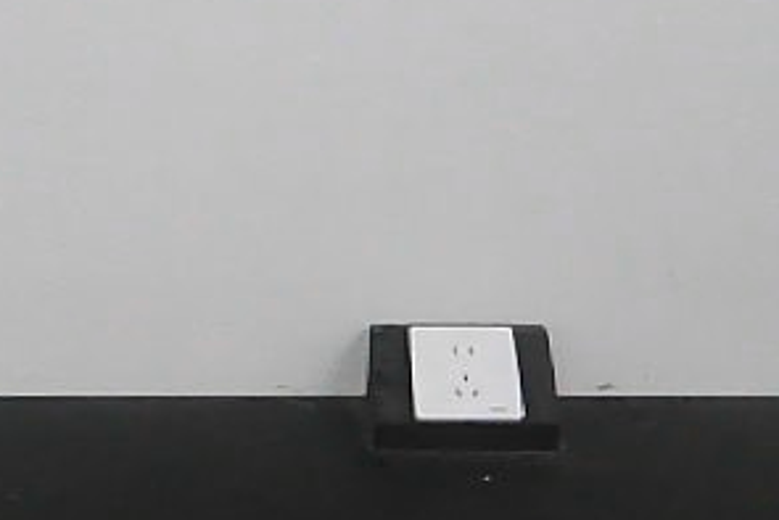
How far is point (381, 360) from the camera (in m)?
1.059
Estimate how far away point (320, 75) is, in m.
0.989
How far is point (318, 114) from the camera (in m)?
1.004
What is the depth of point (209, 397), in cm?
110.5
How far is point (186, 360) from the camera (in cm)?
109.3
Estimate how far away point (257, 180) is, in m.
1.028
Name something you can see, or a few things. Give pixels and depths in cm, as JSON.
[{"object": "black socket mounting box", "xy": [437, 386], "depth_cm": 102.7}]
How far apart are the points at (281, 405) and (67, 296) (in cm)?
19.9
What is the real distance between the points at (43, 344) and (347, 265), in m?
0.261
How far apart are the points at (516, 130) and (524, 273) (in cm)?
11.8
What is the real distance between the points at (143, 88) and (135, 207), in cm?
9.7
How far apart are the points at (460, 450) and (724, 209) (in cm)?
28.9
